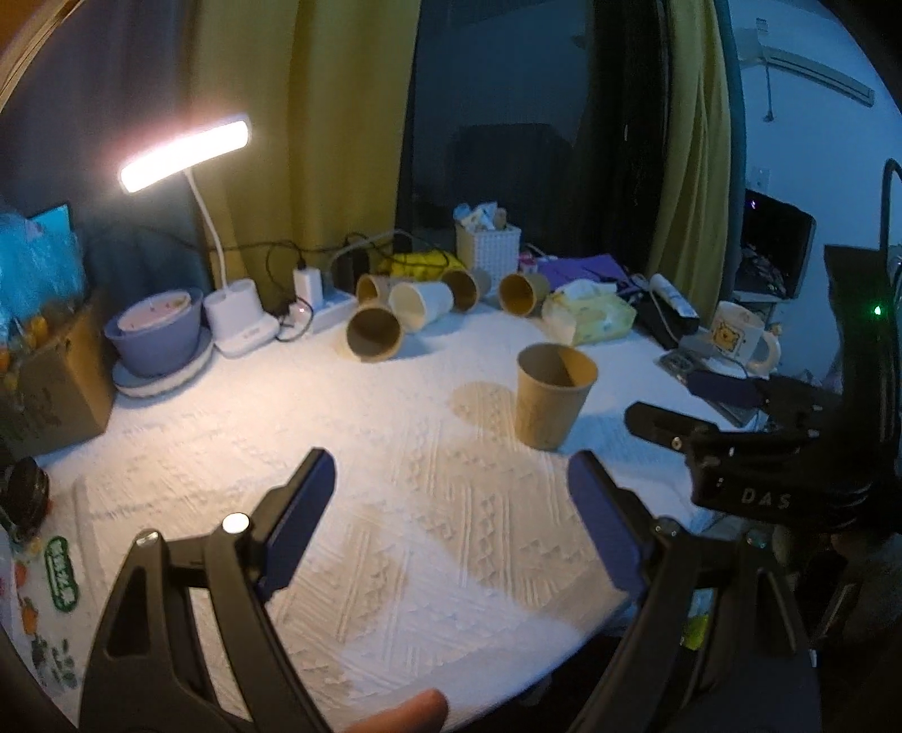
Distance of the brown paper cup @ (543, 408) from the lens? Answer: approximately 276 millimeters
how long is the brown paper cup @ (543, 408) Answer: approximately 98 millimeters
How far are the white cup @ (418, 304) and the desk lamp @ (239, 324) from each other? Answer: approximately 269 millimeters
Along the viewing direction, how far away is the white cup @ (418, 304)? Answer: approximately 460 millimeters
